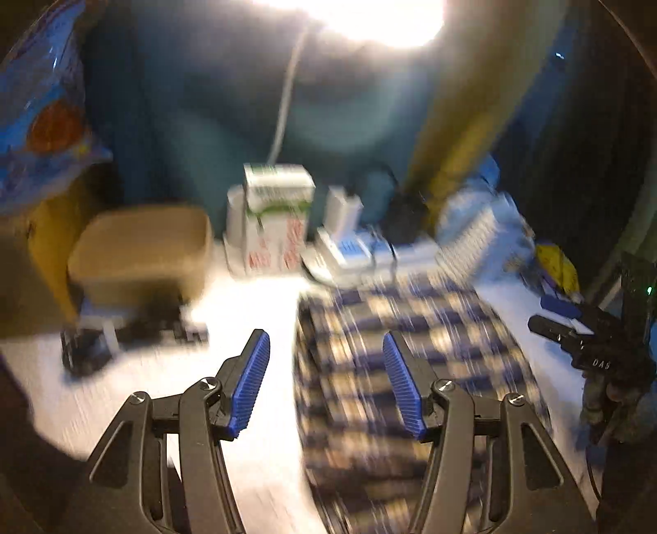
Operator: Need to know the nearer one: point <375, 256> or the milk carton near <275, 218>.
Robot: milk carton near <275, 218>
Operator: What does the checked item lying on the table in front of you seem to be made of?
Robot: Woven fabric
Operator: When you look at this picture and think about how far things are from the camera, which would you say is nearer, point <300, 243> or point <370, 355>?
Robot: point <370, 355>
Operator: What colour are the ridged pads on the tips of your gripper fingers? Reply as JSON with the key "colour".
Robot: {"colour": "blue"}
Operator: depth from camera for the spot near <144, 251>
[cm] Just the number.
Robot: 19.7
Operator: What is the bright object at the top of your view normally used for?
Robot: Lighting up the area
